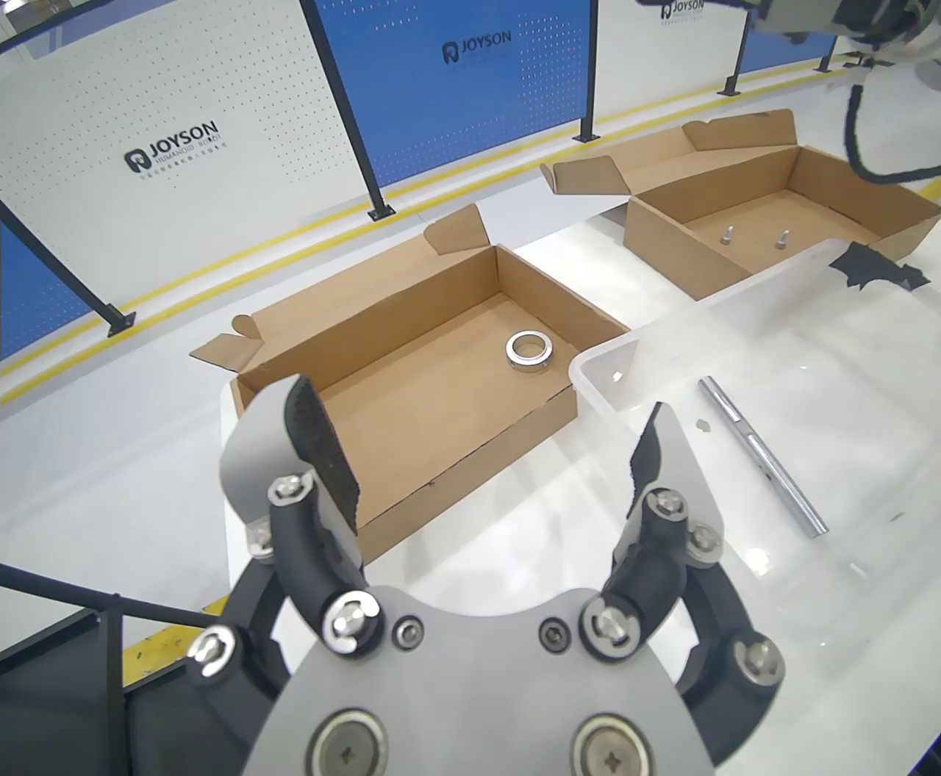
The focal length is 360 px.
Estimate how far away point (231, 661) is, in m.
0.066
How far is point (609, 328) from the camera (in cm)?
31.9
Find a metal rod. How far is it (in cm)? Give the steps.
Pixel: (760, 455)
Opposite edges: (704, 377), (820, 534)
Apparent span = √((820 − 704)² + (534 − 377)²) = 195 px
Actual span ≈ 15.0 cm
Depth = focal length × actual span / apparent span = 360 × 15.0 / 195 = 27.7 cm
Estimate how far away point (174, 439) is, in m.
1.071
